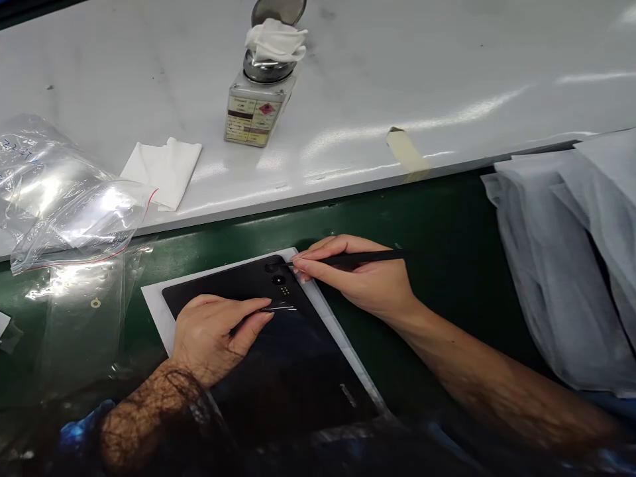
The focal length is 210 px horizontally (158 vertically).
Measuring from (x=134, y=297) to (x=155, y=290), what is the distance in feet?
0.102

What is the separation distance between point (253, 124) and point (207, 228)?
6.21 inches

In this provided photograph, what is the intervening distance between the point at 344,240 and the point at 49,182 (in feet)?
1.088

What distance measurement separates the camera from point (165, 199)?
19.5cm

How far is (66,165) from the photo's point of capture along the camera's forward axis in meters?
0.137

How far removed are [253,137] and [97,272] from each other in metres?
0.290

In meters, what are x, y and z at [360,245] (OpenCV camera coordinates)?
(0.033, 0.008, 0.244)

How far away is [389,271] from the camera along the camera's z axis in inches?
9.76

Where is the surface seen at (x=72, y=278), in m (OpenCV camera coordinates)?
(-0.284, 0.075, 0.162)

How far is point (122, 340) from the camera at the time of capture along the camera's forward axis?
0.186 meters

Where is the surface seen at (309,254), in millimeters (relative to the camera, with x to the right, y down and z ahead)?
(-7, 21, 242)

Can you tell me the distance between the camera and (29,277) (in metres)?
0.136

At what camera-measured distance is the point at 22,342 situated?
0.129 m

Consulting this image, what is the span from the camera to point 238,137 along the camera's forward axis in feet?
0.760

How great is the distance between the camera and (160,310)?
20.6 cm

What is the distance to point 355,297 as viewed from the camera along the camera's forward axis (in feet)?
0.785
